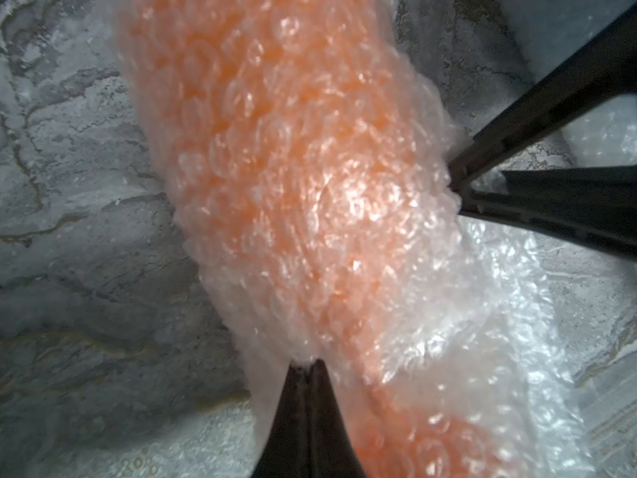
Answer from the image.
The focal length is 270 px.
Q1. At what distance from the camera does the point at (120, 231) appear?
A1. Roughly 12.0cm from the viewpoint.

Q2. camera to the point at (519, 53) longer than camera to the point at (582, 57)? Answer yes or no.
A2. yes

Q3. Which is further into the scene, the point at (133, 186) or the point at (525, 54)?
A3. The point at (525, 54) is the farther one.

